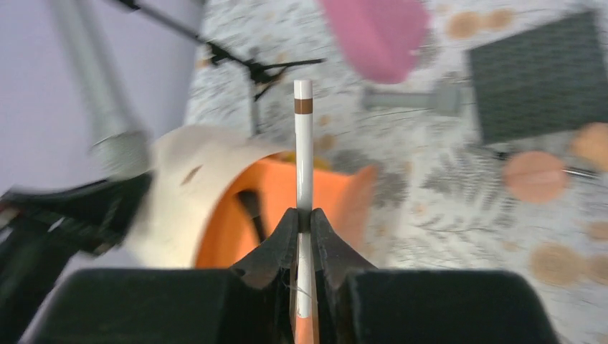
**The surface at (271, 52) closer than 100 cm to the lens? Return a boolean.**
True

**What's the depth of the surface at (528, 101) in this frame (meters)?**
Approx. 0.354 m.

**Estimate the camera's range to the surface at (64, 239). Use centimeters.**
Approx. 28.7 cm.

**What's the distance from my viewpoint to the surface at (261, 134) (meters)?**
Approx. 0.605 m.

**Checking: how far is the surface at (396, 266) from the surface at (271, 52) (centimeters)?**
Approx. 45.8 cm.

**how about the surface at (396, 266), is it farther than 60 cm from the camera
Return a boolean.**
False

